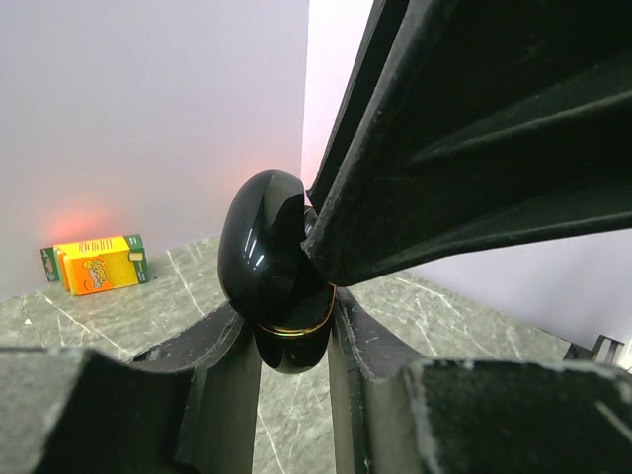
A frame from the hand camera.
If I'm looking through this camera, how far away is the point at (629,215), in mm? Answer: 68 millimeters
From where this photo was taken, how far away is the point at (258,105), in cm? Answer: 86.0 centimeters
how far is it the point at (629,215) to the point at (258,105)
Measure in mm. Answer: 865 millimeters
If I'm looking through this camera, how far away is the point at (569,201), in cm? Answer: 7.5 centimeters
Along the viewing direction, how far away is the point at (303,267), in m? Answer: 0.108 meters
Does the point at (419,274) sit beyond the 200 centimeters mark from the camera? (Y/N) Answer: N
